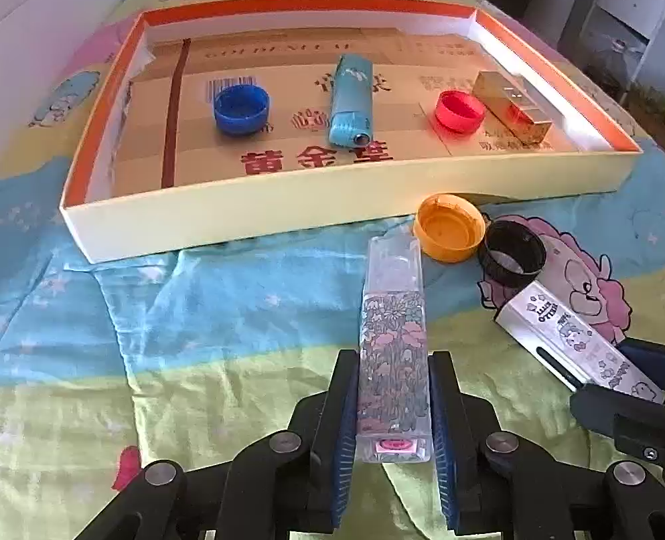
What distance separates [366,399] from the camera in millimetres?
110

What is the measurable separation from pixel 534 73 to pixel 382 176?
0.684ft

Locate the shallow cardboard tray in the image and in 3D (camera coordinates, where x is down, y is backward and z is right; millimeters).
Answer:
(339, 193), at (-30, -161, 2)

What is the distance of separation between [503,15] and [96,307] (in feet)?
1.766

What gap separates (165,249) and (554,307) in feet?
0.521

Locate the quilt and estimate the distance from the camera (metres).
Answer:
(138, 333), 0.141 metres

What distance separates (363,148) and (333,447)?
6.49 inches

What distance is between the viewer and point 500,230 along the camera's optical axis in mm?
170

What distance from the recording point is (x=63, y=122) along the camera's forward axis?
215mm

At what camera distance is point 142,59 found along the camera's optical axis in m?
0.261

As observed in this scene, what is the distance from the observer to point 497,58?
0.998 feet

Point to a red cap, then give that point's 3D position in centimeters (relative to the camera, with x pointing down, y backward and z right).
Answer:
[459,110], at (-10.0, -23.5, 7.7)

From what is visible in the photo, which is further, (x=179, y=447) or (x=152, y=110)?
(x=152, y=110)

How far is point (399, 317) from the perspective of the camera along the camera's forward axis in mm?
125

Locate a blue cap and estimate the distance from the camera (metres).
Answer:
[242,110], 0.211 metres

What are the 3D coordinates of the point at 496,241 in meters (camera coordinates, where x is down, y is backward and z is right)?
(-0.012, -0.170, 0.071)

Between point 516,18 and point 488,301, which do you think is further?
point 516,18

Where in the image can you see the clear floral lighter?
(394, 346)

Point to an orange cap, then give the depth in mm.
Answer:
[449,227], 173 mm

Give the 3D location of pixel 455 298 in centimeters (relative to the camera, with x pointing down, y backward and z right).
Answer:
(1.1, -16.0, 4.9)

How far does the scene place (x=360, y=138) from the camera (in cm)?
20.9

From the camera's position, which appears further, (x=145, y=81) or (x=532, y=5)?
(x=532, y=5)

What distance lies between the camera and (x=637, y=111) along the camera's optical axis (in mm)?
1027
